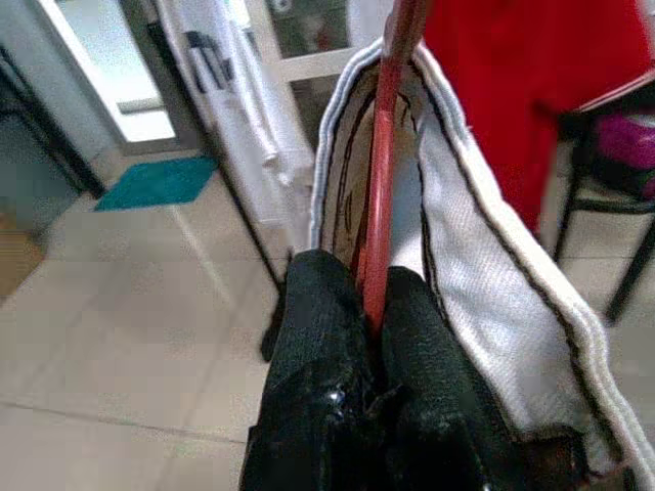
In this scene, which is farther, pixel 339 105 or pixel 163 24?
pixel 163 24

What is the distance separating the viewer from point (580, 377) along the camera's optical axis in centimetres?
7.2

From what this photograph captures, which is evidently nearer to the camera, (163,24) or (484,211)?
(484,211)

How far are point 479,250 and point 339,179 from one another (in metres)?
0.048

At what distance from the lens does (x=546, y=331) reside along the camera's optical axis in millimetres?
77

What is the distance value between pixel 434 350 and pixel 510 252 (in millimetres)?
35

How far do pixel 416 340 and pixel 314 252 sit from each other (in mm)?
29

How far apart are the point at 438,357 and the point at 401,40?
55 millimetres

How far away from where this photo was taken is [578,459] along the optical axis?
0.071 metres

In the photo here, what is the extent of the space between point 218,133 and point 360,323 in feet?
2.644

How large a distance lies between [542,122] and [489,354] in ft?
1.943

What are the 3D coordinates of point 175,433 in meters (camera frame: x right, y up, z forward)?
(-0.334, -0.426, 0.910)

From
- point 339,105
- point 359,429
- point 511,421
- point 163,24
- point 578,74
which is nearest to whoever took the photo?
point 359,429

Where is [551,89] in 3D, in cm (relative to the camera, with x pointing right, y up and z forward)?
(27.8, 18.7, 51.4)

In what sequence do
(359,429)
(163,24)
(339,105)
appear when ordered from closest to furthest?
1. (359,429)
2. (339,105)
3. (163,24)

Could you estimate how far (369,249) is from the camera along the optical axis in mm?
73

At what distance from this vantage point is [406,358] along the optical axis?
6.1 centimetres

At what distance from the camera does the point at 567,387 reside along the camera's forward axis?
0.240ft

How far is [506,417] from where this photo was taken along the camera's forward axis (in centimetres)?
7.8

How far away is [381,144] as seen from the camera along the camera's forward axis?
7.6 cm

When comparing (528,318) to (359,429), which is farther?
(528,318)

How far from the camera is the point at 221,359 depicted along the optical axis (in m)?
1.030

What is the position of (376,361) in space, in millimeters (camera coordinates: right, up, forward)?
(8, -19, 66)
